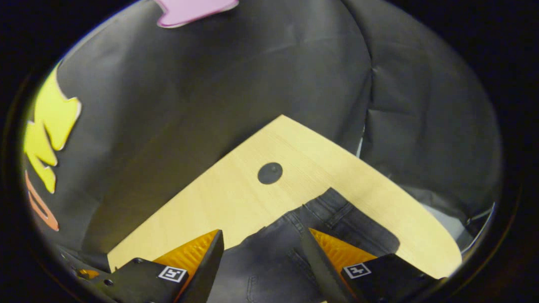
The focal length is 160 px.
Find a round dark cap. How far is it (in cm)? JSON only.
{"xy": [270, 173], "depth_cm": 33.6}
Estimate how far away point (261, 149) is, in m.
0.40
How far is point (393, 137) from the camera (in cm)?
56.4
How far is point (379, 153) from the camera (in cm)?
69.3
